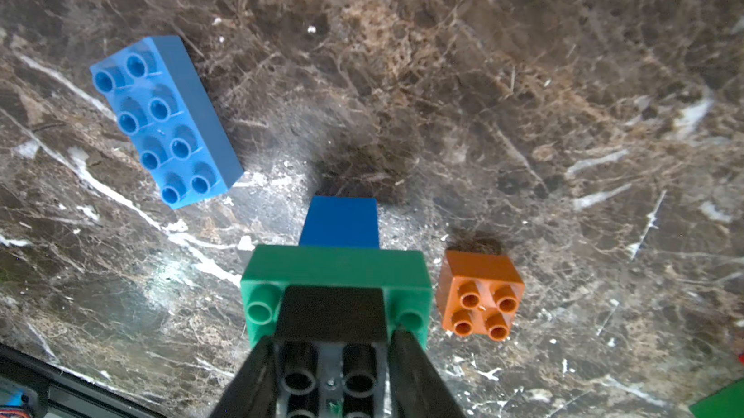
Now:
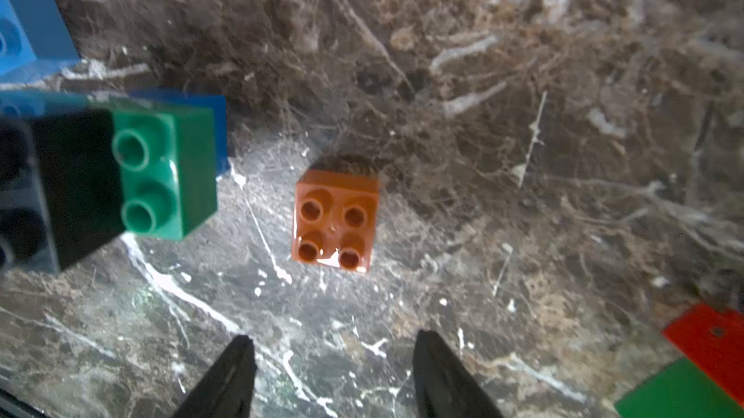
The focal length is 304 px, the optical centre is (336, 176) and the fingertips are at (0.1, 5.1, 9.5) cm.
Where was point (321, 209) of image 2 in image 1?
[479, 299]
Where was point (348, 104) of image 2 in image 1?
[488, 201]
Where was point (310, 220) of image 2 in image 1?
[469, 306]
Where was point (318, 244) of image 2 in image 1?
[472, 321]
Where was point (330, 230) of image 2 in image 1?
[479, 309]
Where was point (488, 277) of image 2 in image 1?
[594, 323]
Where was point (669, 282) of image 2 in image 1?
out of view
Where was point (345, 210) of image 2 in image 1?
[500, 299]
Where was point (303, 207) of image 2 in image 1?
[465, 298]
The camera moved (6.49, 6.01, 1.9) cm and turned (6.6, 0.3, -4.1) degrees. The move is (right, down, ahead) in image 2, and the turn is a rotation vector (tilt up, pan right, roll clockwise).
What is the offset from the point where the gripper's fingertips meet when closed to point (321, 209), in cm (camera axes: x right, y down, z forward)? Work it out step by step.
In image 1: (479, 299)
Lens distortion: small
With the camera's turn undone = (479, 299) rotated by (-6.6, -0.3, 4.1) degrees = (474, 352)
Shift in x = 474 − 321 = 153 px
Pixels from centre = 474 − 336 = 138 px
Depth = (focal length × move right − pixels from centre × move ahead) ÷ shift = (304 × 6.49 − 138 × 1.9) ÷ 153 = (1972.96 − 262.2) ÷ 153 = 1710.76 ÷ 153 = 11.2 cm
Right of the camera = (x − centre x) × depth ÷ focal length = (321 − 336) × 11.2 ÷ 304 = -0.6 cm
Down from the camera = (y − centre y) × depth ÷ focal length = (209 − 176) × 11.2 ÷ 304 = 1.2 cm
From the fingertips = (right, down, depth) − fingertips = (-0.6, 1.2, 11.2) − (0.1, 5.1, 9.5) = (-0.7, -3.9, 1.7) cm
Would closing now pinch that exact spot? no
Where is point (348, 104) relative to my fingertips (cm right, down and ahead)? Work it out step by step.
In image 1: (488, 201)
Lens distortion: small
With the camera's turn undone = (488, 201) rotated by (-6.6, -0.3, 4.1) degrees = (485, 248)
Shift in y = 248 − 104 = 144 px
Pixels from centre = 248 − 176 = 72 px
Depth = (focal length × move down − pixels from centre × move ahead) ÷ shift = (304 × 6.01 − 72 × 1.9) ÷ 144 = (1827.04 − 136.8) ÷ 144 = 1690.24 ÷ 144 = 11.7 cm
Right of the camera ≈ 0.5 cm
Down from the camera ≈ -2.6 cm
From the fingertips = (right, down, depth) − fingertips = (0.5, -2.6, 11.7) − (0.1, 5.1, 9.5) = (0.4, -7.7, 2.2) cm
Would closing now pinch that exact spot? no
